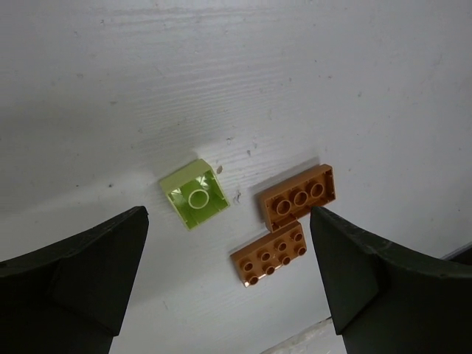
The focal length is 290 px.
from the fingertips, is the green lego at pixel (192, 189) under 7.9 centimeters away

Yes.

